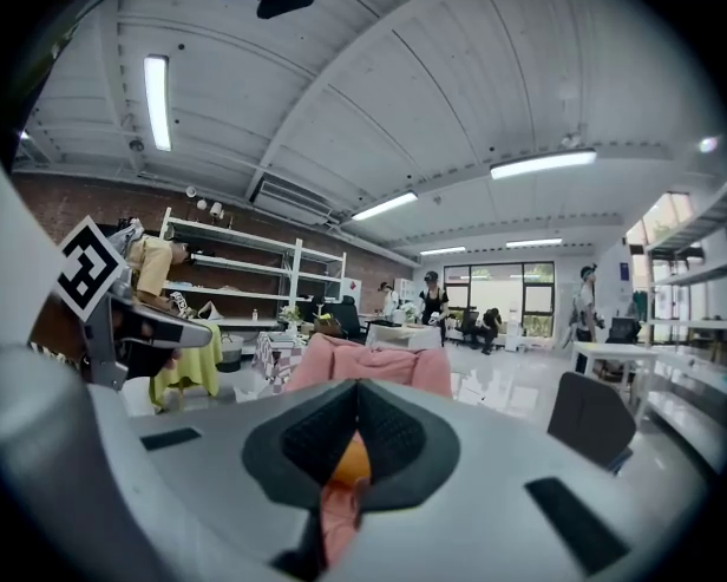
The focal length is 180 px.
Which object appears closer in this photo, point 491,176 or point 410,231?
point 491,176

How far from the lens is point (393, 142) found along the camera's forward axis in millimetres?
1678

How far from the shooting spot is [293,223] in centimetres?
322.1

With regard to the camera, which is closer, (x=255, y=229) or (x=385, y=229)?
(x=255, y=229)

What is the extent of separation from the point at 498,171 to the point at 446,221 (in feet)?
6.995

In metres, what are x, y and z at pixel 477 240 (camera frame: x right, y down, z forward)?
(2.747, -1.220, 3.828)

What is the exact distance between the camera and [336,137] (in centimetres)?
166.9

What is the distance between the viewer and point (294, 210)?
9.390ft

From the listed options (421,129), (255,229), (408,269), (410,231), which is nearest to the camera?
(421,129)

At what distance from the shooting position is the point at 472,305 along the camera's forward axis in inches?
194.37

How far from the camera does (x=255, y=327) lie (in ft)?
9.176

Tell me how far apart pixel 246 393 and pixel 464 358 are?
13.360 ft

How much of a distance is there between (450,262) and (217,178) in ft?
19.631

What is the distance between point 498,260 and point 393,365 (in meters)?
5.179

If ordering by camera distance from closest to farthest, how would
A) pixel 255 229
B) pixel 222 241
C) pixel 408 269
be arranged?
pixel 222 241 → pixel 255 229 → pixel 408 269

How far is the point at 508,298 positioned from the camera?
423.3 cm

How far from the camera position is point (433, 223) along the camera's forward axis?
370.7cm

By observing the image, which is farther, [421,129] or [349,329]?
[349,329]

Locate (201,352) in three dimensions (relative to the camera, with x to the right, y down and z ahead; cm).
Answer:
(-116.5, 44.4, 98.0)

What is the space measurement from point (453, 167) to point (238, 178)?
319.9cm

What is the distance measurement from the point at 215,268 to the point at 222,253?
28.0 cm

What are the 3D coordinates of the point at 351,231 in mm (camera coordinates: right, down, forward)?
(-318, -1530, 4492)

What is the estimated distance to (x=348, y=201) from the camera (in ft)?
10.183
